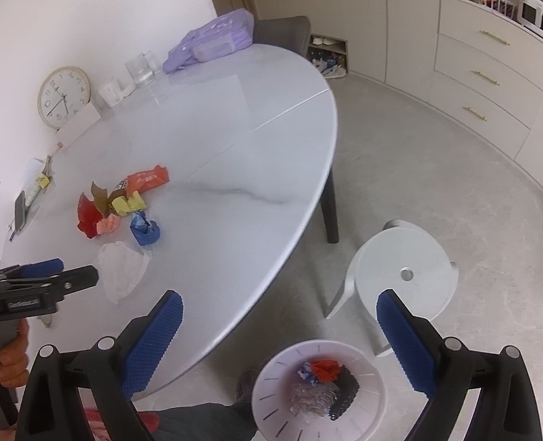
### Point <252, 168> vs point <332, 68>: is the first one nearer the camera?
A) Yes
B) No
A

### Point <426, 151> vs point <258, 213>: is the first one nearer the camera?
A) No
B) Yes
A

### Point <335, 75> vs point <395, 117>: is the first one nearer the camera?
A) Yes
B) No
B

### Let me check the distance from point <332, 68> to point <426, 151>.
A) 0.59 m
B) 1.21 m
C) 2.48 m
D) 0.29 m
B

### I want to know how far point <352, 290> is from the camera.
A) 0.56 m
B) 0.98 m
A

